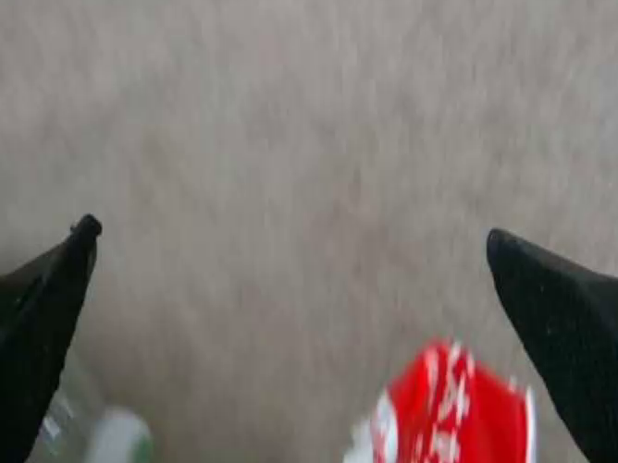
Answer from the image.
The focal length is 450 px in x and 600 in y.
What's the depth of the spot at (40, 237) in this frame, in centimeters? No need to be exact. Approx. 30 centimeters
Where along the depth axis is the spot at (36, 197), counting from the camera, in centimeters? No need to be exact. Approx. 31 centimeters
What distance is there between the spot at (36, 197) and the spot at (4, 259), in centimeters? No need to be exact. Approx. 4 centimeters
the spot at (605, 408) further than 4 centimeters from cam Yes
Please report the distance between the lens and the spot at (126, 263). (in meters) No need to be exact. Approx. 0.29 meters
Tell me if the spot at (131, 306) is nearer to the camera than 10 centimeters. No
